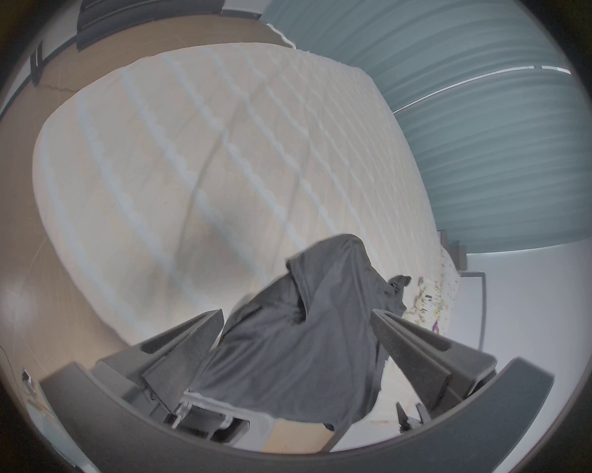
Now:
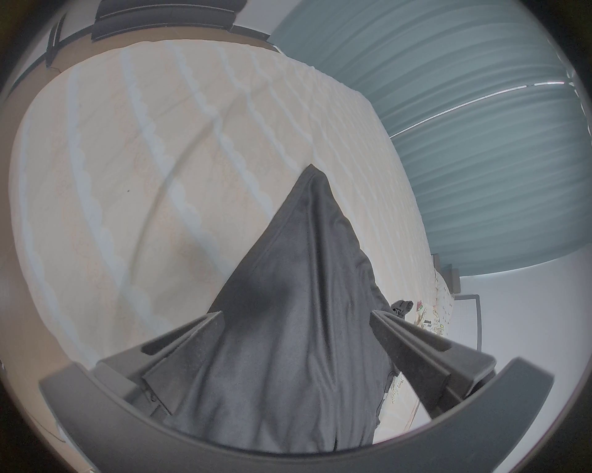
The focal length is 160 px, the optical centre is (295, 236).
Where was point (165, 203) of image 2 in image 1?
[195, 208]
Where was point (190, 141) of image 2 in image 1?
[205, 155]
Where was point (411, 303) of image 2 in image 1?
[409, 278]
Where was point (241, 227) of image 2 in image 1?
[253, 220]
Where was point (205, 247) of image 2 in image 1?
[228, 238]
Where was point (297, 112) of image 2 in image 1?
[293, 107]
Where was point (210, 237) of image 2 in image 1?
[231, 230]
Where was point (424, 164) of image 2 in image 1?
[430, 139]
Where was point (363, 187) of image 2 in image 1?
[360, 171]
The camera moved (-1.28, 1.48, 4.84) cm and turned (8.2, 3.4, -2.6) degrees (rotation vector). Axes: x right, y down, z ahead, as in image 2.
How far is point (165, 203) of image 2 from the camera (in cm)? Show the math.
In image 1: (195, 208)
Lens distortion: too large to triangulate
Depth by eye ≈ 11.2 cm
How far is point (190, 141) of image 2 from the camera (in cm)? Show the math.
In image 1: (205, 155)
Lens distortion: too large to triangulate
Depth by eye ≈ 13.0 cm
